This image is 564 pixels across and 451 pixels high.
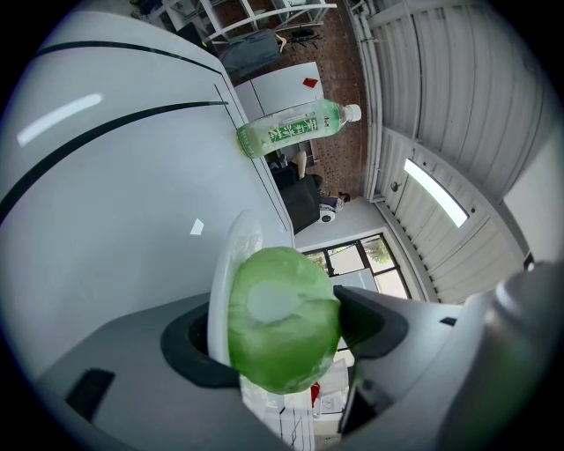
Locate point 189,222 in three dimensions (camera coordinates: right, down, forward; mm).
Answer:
(-71, -1, 88)

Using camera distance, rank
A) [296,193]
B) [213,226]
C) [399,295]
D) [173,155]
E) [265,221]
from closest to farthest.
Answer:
[173,155] < [213,226] < [265,221] < [296,193] < [399,295]

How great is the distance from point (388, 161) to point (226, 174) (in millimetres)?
3375

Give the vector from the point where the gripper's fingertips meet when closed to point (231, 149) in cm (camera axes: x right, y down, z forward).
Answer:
(-8.5, -16.4, 6.3)

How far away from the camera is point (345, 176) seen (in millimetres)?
2883

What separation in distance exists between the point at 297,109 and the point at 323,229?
10.319 ft

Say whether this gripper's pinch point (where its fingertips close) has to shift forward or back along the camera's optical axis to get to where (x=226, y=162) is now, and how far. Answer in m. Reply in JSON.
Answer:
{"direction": "forward", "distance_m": 0.047}

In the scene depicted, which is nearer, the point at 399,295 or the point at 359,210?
the point at 399,295

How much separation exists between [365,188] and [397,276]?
224.4cm

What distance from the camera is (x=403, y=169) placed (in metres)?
1.897

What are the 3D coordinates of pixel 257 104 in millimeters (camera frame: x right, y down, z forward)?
(-330, -1543, 1345)

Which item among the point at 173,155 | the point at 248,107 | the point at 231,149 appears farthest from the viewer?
the point at 248,107

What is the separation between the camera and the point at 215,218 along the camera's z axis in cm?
11.8

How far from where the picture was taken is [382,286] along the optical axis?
2246mm

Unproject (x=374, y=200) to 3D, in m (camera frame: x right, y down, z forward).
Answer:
(2.246, -0.593, 2.898)

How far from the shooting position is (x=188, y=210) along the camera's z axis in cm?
8.9

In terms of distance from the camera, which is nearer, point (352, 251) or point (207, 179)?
point (207, 179)

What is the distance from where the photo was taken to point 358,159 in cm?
256.3

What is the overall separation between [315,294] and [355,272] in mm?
2495

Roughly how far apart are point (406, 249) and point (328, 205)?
1.870 meters

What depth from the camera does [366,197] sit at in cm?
309.9

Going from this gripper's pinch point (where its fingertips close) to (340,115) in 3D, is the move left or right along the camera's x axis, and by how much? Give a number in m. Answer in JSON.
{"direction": "right", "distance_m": 0.086}

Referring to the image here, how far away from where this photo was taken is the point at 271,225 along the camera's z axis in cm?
27.6

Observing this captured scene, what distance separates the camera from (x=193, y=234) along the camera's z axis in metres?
0.090

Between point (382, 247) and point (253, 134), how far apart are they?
3504 mm

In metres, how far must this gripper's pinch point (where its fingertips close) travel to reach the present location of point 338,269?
3.099

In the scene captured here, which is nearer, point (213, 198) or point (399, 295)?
point (213, 198)
